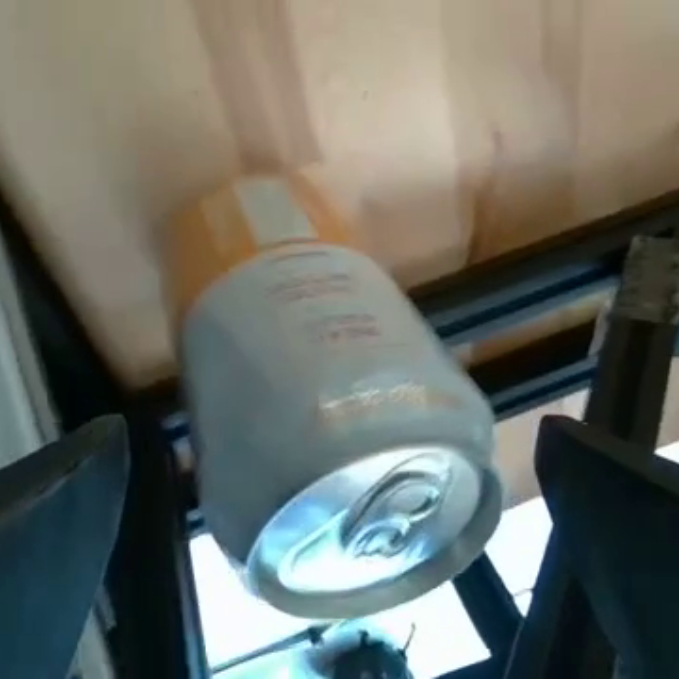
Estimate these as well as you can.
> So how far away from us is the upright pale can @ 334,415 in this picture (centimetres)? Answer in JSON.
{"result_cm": 13.0}
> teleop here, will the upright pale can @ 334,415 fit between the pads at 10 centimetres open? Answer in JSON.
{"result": true}
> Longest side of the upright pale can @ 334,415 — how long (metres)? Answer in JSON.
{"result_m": 0.135}
